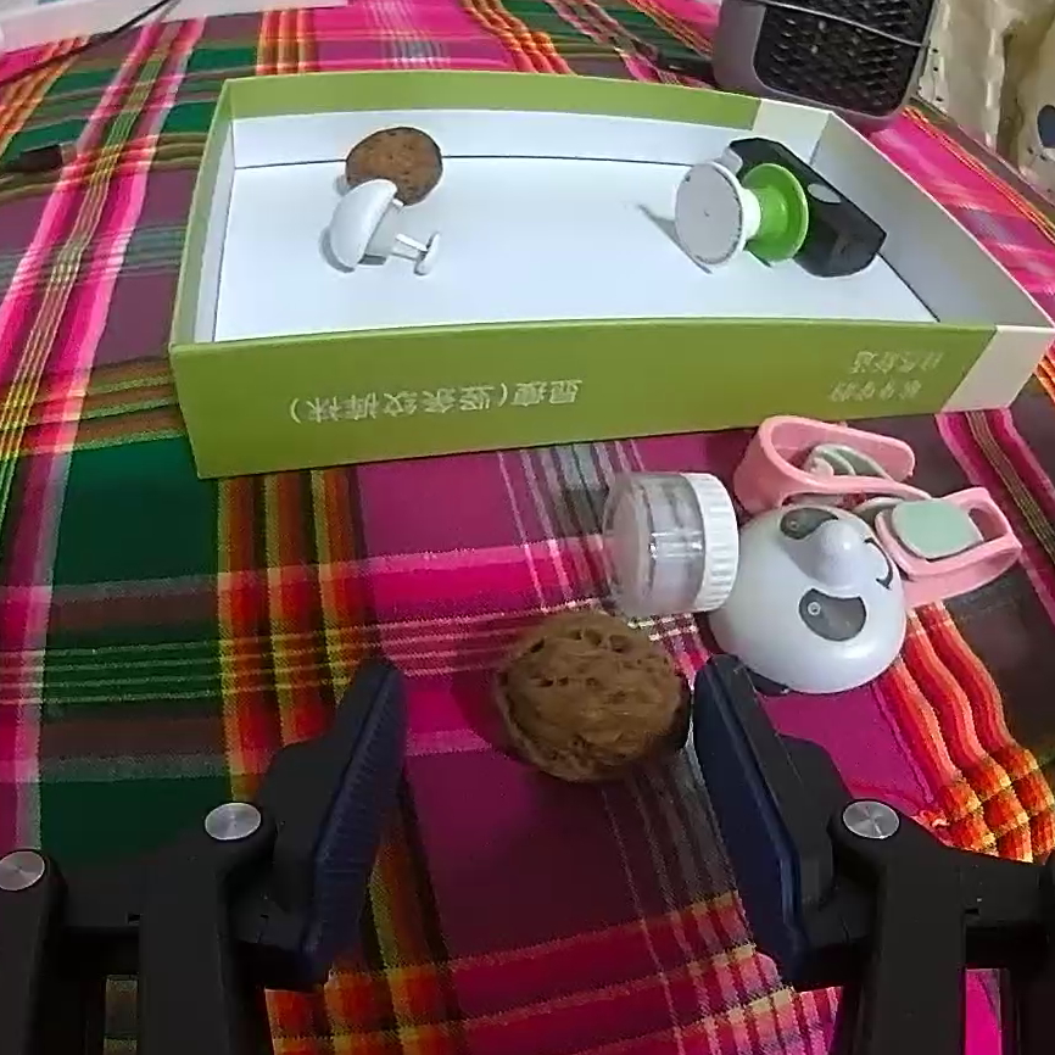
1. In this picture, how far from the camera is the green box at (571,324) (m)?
0.139 meters
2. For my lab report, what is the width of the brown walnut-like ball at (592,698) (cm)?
2.8 centimeters
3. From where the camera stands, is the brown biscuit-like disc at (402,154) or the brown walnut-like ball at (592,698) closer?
the brown walnut-like ball
